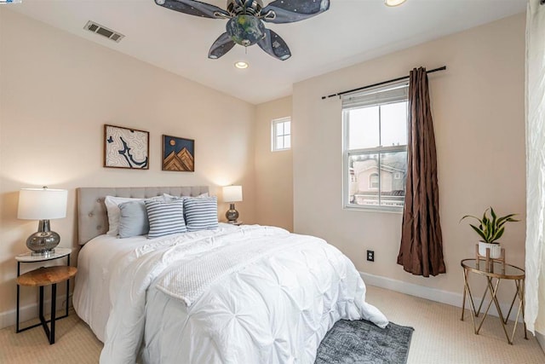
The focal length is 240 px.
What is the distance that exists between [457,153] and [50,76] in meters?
4.07

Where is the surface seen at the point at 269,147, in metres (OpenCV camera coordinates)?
(-0.05, -0.63, 4.41)

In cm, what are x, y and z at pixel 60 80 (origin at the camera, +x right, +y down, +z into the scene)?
(-210, -100, 242)

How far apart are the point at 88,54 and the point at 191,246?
2.38m

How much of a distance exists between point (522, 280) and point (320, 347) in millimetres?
1844

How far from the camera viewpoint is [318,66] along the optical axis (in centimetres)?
318

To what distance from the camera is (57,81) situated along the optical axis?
2.40 m

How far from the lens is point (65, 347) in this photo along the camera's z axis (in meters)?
1.85

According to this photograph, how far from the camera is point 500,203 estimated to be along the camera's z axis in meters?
2.26

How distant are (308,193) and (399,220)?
1.22m

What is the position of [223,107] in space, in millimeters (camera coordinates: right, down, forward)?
(-808, -1222, 4031)

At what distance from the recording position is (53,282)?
6.14 ft

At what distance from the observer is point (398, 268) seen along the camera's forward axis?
9.14 ft

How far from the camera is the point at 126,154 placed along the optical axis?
287 cm

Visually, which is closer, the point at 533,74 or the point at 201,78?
the point at 533,74

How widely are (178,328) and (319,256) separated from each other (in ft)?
3.64

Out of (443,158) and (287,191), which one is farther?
(287,191)

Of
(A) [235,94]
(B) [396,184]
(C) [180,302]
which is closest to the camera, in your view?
(C) [180,302]

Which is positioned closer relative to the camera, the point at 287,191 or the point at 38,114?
the point at 38,114

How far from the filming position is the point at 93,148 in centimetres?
264

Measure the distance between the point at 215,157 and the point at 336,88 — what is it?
2.07 m

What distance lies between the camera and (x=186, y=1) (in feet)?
5.33

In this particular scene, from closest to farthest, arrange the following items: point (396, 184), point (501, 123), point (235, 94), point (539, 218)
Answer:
point (539, 218) → point (501, 123) → point (396, 184) → point (235, 94)
